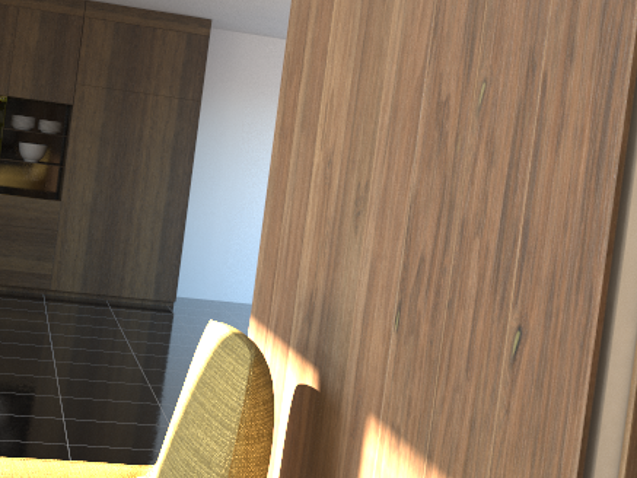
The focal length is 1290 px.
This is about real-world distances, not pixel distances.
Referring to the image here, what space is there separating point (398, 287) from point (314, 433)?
0.66 m

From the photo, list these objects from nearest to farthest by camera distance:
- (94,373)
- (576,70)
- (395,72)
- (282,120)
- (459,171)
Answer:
(576,70), (459,171), (395,72), (282,120), (94,373)

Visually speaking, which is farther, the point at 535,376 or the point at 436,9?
the point at 436,9

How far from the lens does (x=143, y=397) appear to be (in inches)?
306

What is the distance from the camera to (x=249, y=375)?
2805 mm

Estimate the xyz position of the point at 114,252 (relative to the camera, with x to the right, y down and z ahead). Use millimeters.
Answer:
(-1861, 122, 11917)

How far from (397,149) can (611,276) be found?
100 cm

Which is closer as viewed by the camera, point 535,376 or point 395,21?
point 535,376

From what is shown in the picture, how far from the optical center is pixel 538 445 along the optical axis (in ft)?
6.05

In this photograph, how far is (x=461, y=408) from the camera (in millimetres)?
2160

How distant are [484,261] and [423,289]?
1.01ft

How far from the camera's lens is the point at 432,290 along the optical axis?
7.78 ft

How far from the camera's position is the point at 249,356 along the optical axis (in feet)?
9.34

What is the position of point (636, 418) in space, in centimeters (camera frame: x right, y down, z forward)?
(42, 24, 172)

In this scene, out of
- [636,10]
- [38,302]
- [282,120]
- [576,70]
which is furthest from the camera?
[38,302]

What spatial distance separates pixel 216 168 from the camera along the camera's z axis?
12949 mm

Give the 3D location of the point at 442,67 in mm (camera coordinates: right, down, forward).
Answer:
(237, -328, 2455)

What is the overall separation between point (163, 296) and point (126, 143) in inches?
57.3

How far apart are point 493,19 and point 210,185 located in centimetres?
1083

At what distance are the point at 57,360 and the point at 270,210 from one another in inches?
198

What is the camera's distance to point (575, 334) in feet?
5.79

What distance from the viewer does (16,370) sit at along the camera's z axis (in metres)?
8.09

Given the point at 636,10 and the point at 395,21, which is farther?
the point at 395,21
